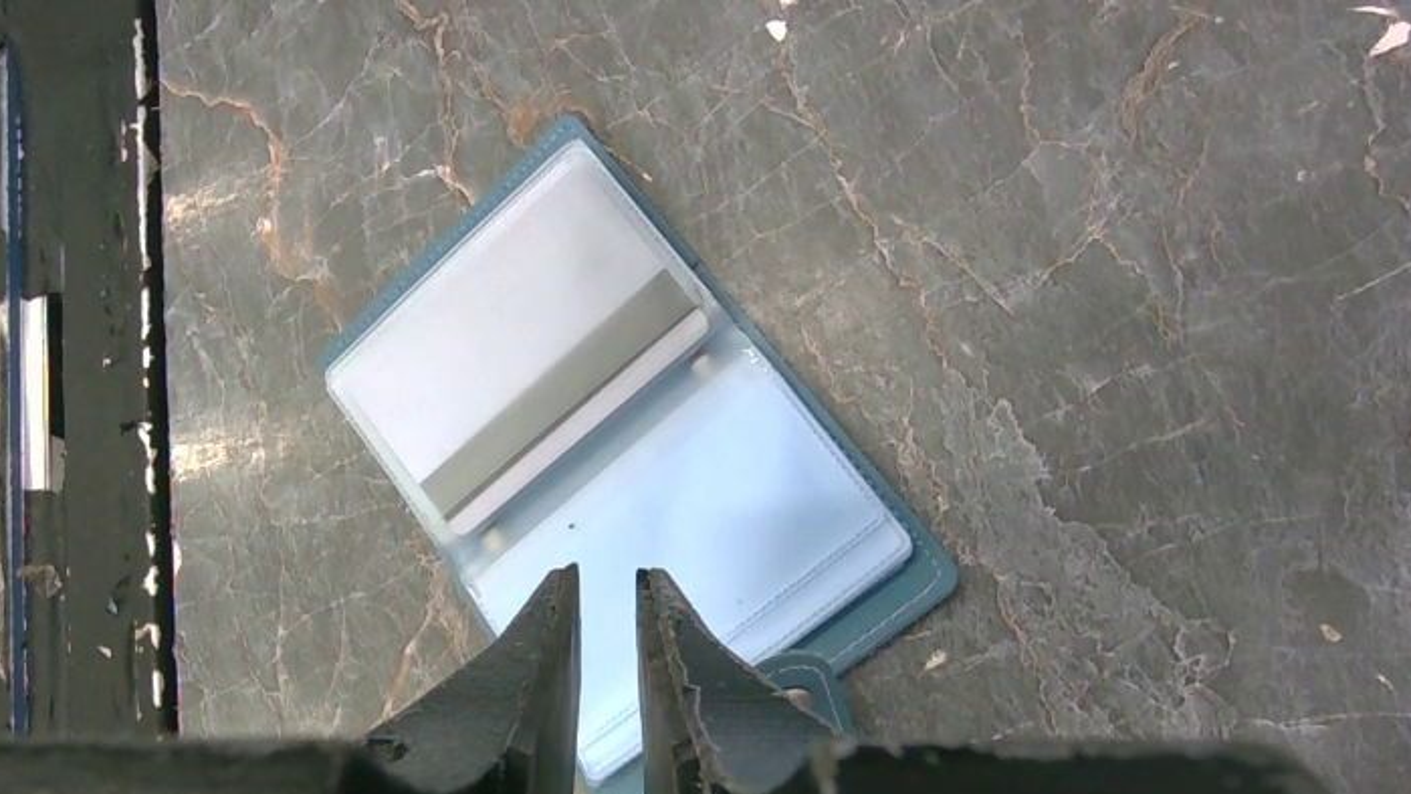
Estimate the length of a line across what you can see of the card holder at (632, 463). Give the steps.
Real span ≈ 10.0 cm
Edge pixels: (480, 612), (780, 358)
Span in pixels = √((780 − 480)² + (612 − 358)²) = 393 px
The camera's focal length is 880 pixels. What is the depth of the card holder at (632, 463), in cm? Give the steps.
Distance = focal length × real span ÷ span in pixels = 880 × 10.0 ÷ 393 = 22.4 cm
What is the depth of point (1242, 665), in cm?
17.7
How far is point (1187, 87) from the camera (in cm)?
19.0
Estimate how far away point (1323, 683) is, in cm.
17.2
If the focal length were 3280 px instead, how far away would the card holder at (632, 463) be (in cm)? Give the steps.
Distance = focal length × real span ÷ span in pixels = 3280 × 10.0 ÷ 393 = 83.5 cm
